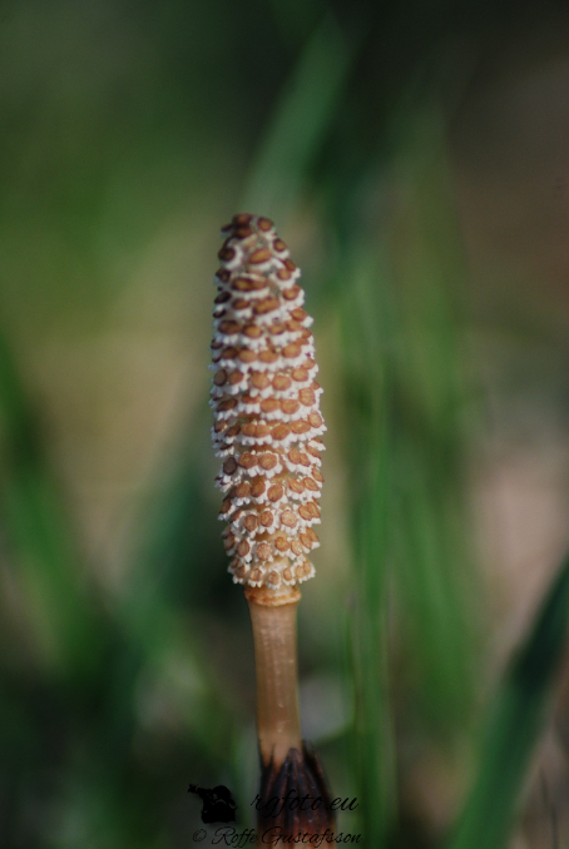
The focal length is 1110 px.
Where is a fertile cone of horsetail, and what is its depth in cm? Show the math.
Position in the image: (271, 483)
Edge pixels: (251, 218), (291, 829)
Apparent span = √((291 - 251)² + (829 - 218)²) = 612 px
Real span ≈ 4.6 cm
Distance from the camera = focal length · real span / apparent span = 1110 · 4.6 / 612 = 8.3 cm
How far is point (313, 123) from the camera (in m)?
0.111
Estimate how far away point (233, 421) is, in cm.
8.3
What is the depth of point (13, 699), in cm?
12.1
